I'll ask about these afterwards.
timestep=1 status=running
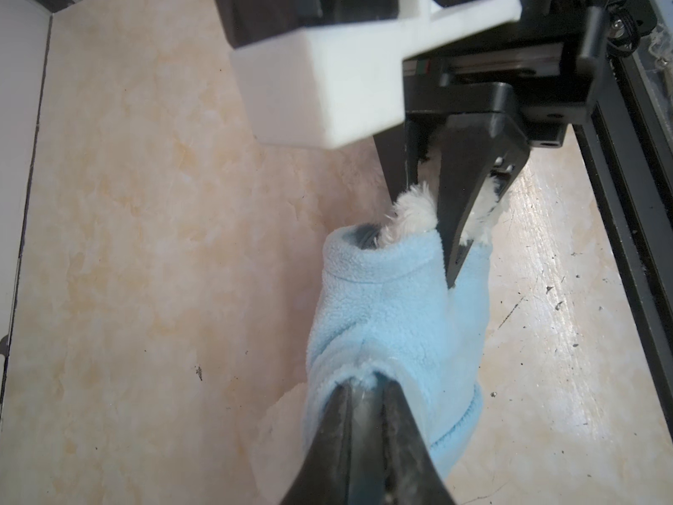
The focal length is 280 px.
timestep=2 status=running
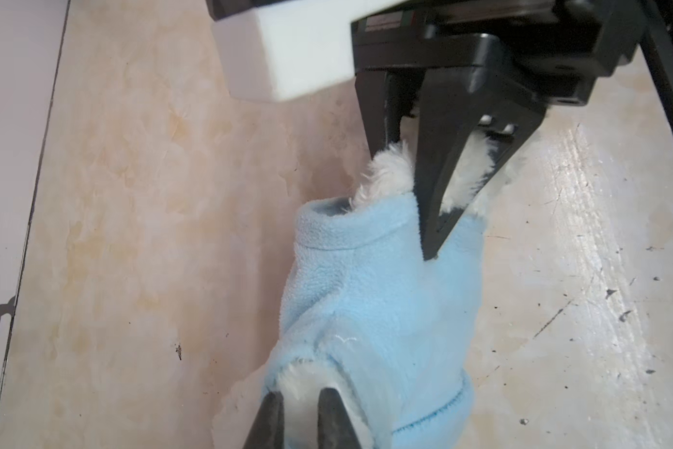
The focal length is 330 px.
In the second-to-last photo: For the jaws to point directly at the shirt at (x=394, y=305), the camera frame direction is up.
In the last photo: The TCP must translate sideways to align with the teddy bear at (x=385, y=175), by 4.0 cm right.
